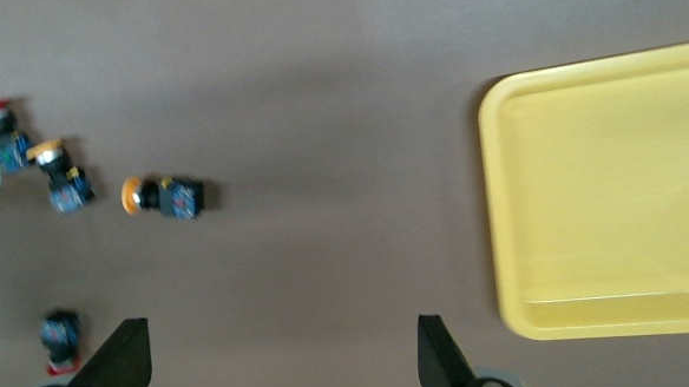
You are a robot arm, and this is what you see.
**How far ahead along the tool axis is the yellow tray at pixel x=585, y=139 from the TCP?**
The forward offset of the yellow tray at pixel x=585, y=139 from the gripper's fingertips along the gripper's pointing direction is 25.7 centimetres.

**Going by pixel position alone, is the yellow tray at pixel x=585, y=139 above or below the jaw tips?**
In the photo, the yellow tray at pixel x=585, y=139 is above the jaw tips.

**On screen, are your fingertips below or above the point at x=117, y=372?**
In the picture, the fingertips are above the point at x=117, y=372.

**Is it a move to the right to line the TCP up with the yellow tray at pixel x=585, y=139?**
Yes.

